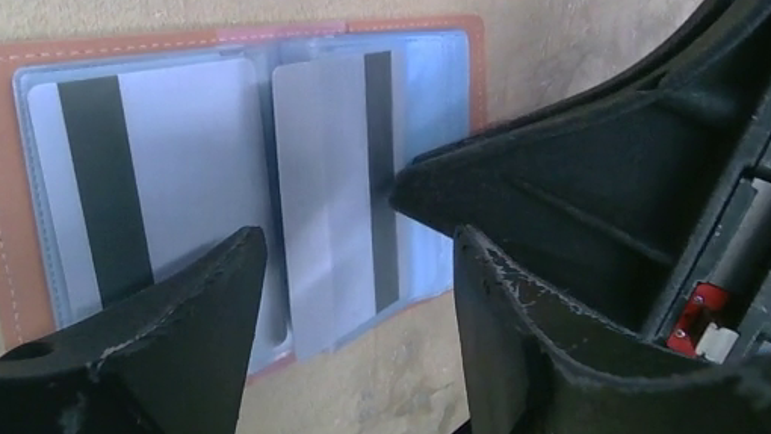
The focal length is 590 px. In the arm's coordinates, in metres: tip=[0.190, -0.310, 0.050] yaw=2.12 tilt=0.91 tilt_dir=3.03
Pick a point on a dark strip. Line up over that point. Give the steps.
Dark strip: at (91, 103)
Spot straight below the gripper: (298, 213)
Error right in the image ~ -0.051 m
Error up in the image ~ 0.035 m
Image right, in the arm's axes = (cos(yaw), sin(yaw)) = (cos(2.12), sin(2.12)) = (-0.522, 0.853)
Image up, in the arm's axes = (-sin(yaw), cos(yaw)) = (-0.853, -0.522)
Move = error right * image right + error up * image up = -0.051 * (-0.522, 0.853) + 0.035 * (-0.853, -0.522) = (-0.003, -0.062) m
New position = tip + move = (0.190, -0.310) + (-0.003, -0.062) = (0.187, -0.372) m
Distance to move = sqrt((-0.003)**2 + (-0.062)**2) = 0.062 m
Lined up before the move (within 0.02 m)? 0.062 >= 0.02, so no
